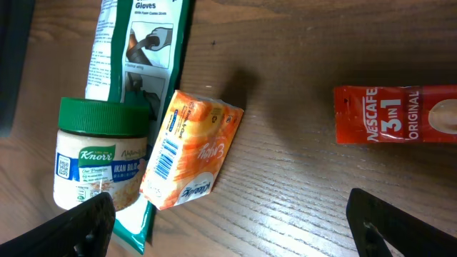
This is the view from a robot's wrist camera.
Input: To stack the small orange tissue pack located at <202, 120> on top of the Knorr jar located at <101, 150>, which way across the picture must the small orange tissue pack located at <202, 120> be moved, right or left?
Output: Left
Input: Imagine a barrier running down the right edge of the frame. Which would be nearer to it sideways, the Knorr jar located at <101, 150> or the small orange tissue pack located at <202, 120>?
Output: The small orange tissue pack
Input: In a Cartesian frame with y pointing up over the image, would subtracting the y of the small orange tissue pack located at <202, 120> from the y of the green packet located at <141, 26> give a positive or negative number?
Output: Positive
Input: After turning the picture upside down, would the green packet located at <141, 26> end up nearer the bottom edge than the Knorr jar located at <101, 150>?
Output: Yes
